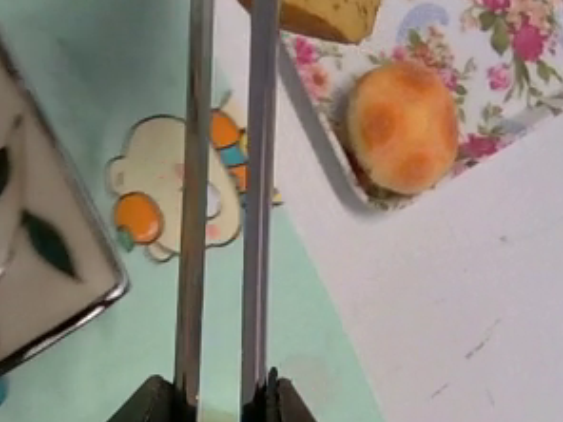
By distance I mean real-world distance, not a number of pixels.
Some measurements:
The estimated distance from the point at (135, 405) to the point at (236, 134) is 27 centimetres.
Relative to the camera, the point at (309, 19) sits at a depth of 22 centimetres.
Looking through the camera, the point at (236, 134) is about 39 centimetres away.
